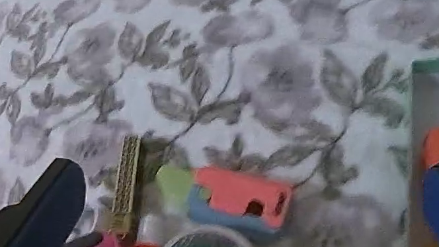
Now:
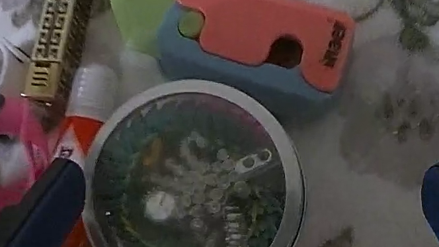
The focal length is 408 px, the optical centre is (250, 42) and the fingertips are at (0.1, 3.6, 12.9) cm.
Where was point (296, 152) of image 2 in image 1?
out of view
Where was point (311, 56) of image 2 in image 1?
[268, 210]
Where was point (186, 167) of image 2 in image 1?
out of view
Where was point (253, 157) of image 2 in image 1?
out of view
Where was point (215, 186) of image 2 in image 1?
out of view
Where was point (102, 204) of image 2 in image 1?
out of view
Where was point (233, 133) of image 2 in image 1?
out of view
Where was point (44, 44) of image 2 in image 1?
[119, 203]
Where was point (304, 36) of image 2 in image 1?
[264, 199]
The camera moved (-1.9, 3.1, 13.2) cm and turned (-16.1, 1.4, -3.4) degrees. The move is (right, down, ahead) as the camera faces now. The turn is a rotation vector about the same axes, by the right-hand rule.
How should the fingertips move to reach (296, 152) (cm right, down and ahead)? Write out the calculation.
Same point in image 1: out of view, so can't triangulate
Depth ≈ 14.3 cm
Right of the camera ≈ 1.7 cm
Down from the camera ≈ 4.0 cm
Offset = (right, down, depth) - fingertips = (1.7, 4.0, 14.3) - (0.1, 3.6, 12.9) = (1.6, 0.4, 1.4) cm
Is that point where the fingertips would close? maybe
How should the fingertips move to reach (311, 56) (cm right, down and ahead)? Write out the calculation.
Same point in image 1: (268, 210)
Lens distortion: large, but it mostly cancels out here
With the camera's turn undone = (268, 210) rotated by (16.1, -1.4, 3.4) degrees = (251, 87)
Shift in x = 251 - 311 = -60 px
Pixels from centre = 251 - 250 = 1 px
Depth = (focal length * move right - pixels from centre * move ahead) / shift = (408 * (-1.9) - 1 * 13.2) / (-60) = (-775.2 - 13.2) / (-60) = -788.4 / (-60) = 13.1 cm
Right of the camera = (x - centre x) * depth / focal length = (311 - 250) * 13.1 / 408 = 2.0 cm
Down from the camera = (y - centre y) * depth / focal length = (56 - 42) * 13.1 / 408 = 0.4 cm
Offset = (right, down, depth) - fingertips = (2.0, 0.4, 13.1) - (0.1, 3.6, 12.9) = (1.9, -3.2, 0.2) cm
Is that point where the fingertips would close? no
